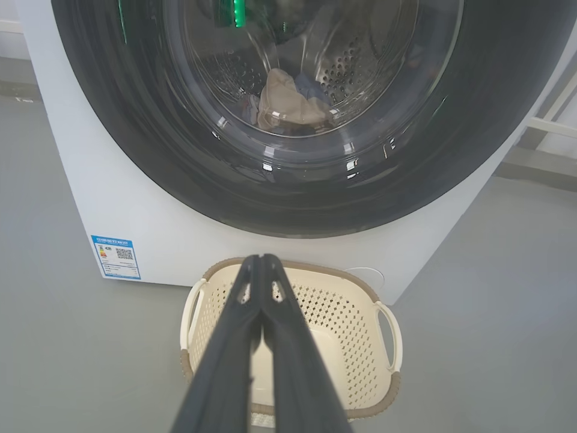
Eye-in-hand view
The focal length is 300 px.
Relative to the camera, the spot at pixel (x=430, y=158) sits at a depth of 33.1 centimetres.
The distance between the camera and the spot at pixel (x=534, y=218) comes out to 100.2 centimetres.
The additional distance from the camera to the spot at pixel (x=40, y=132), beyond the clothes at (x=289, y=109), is 37.8 centimetres.
